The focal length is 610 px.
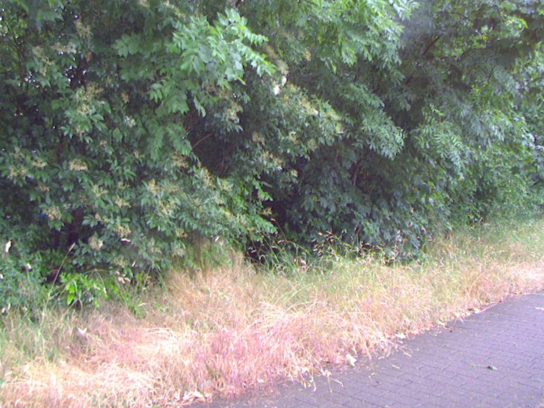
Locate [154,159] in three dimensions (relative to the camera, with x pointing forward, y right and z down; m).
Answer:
(4.94, -0.97, -0.36)

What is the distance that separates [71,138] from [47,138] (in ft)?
0.66

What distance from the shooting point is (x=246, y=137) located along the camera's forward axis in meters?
6.11

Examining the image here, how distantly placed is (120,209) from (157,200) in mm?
303

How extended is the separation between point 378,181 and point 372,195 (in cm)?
57

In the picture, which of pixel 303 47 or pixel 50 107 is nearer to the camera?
pixel 50 107

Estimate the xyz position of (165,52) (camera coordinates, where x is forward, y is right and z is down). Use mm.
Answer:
(4226, -756, -1034)

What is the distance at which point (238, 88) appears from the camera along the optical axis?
5.67 metres

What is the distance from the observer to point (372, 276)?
6119 mm

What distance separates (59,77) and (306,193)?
197 inches

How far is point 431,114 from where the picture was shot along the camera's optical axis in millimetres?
8048

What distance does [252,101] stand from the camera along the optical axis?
20.5 feet

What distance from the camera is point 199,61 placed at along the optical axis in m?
3.71

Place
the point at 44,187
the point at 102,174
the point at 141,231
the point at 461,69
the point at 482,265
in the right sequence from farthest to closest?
1. the point at 461,69
2. the point at 482,265
3. the point at 102,174
4. the point at 141,231
5. the point at 44,187

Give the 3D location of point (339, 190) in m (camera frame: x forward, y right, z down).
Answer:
(8.98, 0.92, -0.18)

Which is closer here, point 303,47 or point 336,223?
point 303,47

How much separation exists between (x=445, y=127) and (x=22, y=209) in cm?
473

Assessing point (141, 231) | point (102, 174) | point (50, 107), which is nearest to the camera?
point (50, 107)

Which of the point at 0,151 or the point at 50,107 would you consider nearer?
the point at 50,107

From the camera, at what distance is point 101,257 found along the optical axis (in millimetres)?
4795

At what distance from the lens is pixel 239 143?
6403 mm

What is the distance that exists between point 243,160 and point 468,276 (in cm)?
293

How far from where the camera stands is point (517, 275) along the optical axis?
8565 mm
